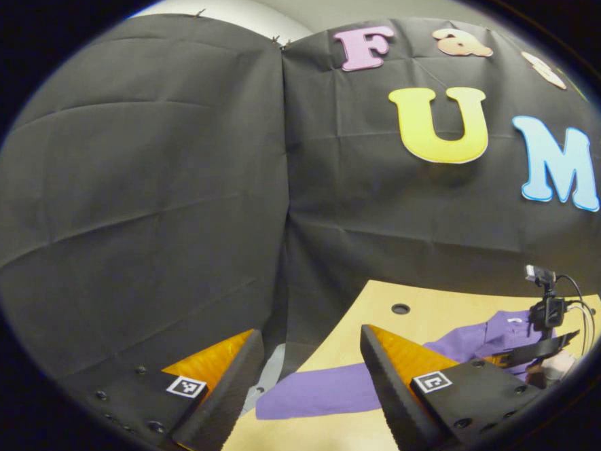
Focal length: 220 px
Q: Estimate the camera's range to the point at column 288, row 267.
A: 1093 millimeters
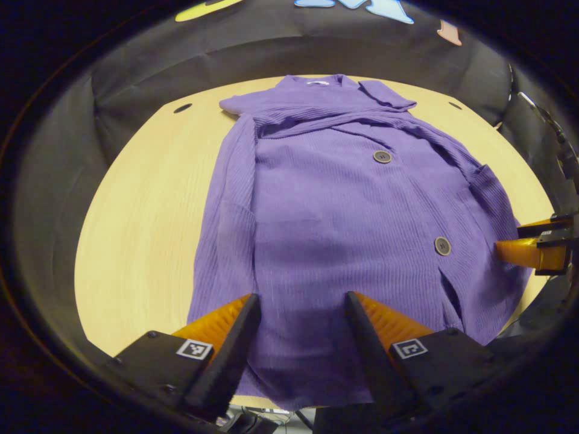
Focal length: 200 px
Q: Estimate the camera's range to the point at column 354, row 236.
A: 165 millimeters
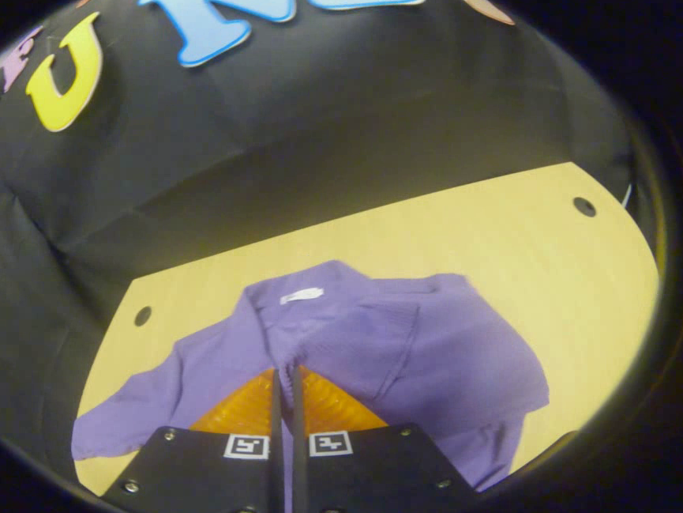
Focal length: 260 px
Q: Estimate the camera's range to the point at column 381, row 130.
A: 300 millimeters
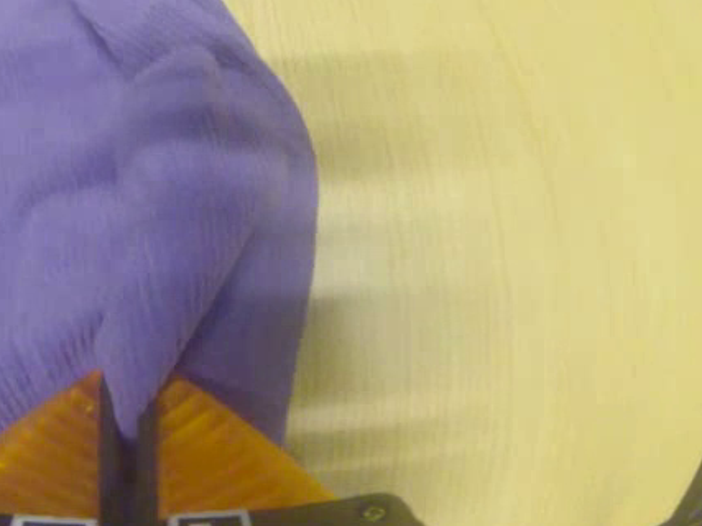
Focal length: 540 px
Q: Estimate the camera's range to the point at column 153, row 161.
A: 137 millimeters
